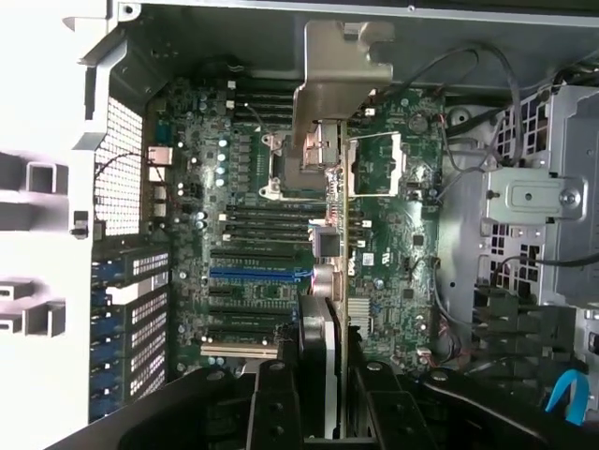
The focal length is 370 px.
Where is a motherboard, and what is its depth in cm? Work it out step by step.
Pixel: (240, 206)
Opposite edges: (156, 227), (437, 230)
Apparent size = √((437 - 156)² + (230 - 227)²) = 281 px
True size ≈ 30.0 cm
Depth = focal length · true size / apparent size = 370 · 30.0 / 281 = 39.5 cm
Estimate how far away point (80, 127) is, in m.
0.258
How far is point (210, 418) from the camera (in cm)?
9.4
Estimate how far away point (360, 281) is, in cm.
39.9
